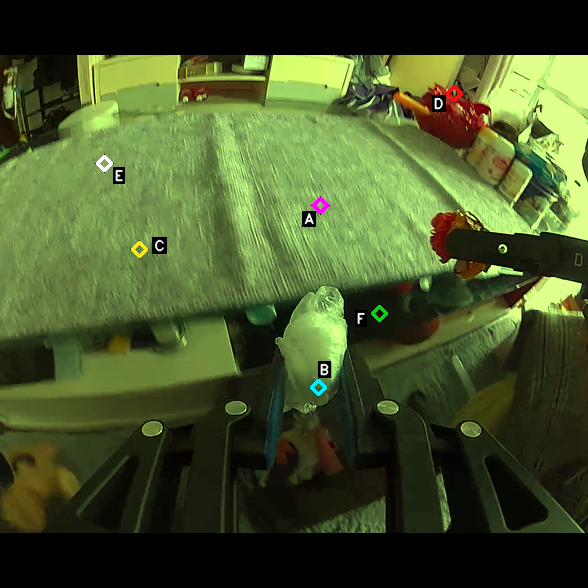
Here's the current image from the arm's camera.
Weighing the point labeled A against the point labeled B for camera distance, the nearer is the point labeled B.
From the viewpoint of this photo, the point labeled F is 41.0 cm away.
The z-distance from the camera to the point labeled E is 26.0 cm.
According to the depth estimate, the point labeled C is 19.0 cm from the camera.
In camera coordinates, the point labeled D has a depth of 132.7 cm.
